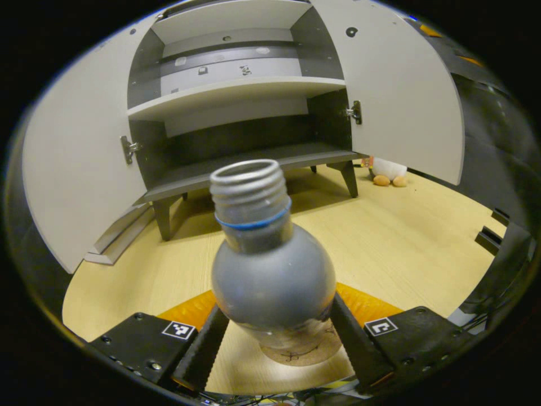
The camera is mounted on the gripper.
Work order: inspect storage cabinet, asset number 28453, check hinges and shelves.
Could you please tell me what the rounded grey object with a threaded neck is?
A bottle
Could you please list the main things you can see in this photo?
I can see a grey bottle, a cabinet with white doors, a light wooden surface, some small brown rounded objects by a white item, and black gripper parts.
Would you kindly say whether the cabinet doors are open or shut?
They are open
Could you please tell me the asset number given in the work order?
The asset number given in the work order is 28453.
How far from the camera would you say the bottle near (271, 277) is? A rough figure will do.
Depth: 7 centimeters.
